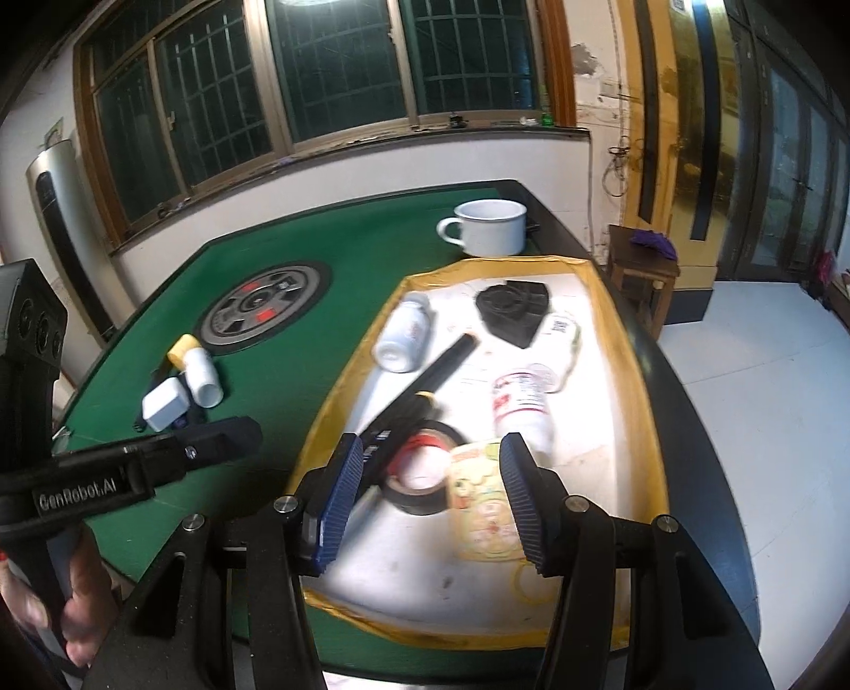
How wide must the gripper open to fit around the bottle at [399, 348]?
A. 3.8 cm B. 0.8 cm C. 1.7 cm
Answer: A.
which one is more distant the bottle at [399, 348] or the white mug at [491, 224]
A. the bottle B. the white mug
Answer: B.
